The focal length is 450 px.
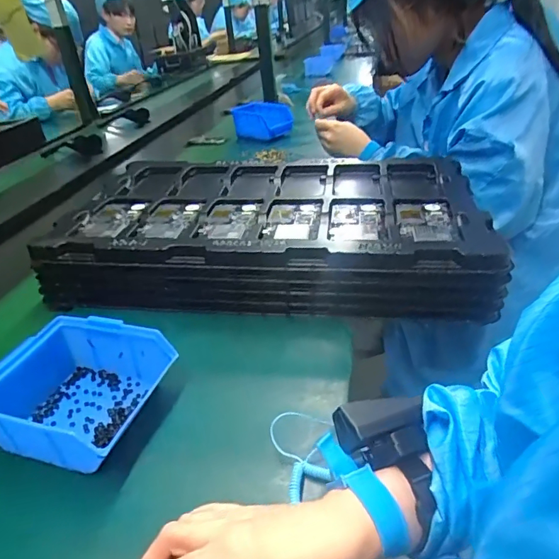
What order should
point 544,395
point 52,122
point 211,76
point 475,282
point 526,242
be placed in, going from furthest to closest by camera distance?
1. point 211,76
2. point 52,122
3. point 526,242
4. point 475,282
5. point 544,395

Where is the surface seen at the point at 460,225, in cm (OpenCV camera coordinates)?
(21.9, -6.6, 54.5)

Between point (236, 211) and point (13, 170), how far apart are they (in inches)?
32.78

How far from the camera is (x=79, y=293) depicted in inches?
21.67

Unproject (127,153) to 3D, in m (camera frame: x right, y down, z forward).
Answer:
(-0.414, -0.341, 1.222)

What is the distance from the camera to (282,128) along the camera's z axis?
3.785ft

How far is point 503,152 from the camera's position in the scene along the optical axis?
0.697 meters

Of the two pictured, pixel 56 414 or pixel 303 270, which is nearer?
pixel 56 414

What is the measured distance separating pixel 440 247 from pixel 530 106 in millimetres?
365

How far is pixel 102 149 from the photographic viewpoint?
1.274 metres

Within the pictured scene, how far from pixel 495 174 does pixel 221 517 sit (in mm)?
657

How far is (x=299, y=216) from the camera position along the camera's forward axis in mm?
592

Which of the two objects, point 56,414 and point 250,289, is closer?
point 56,414

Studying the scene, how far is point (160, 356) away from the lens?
420 millimetres

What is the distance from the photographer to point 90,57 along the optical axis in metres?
2.282

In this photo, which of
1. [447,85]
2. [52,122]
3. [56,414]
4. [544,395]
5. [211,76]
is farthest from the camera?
[211,76]

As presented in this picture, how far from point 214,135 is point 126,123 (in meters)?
0.423

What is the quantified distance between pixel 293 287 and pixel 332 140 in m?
0.409

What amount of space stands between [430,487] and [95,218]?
0.524 m

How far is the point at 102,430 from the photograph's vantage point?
1.294 ft

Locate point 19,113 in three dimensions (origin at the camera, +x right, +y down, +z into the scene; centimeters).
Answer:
(-95.6, -60.9, 165.4)

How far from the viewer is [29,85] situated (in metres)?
1.720

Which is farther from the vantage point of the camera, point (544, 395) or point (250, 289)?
point (250, 289)
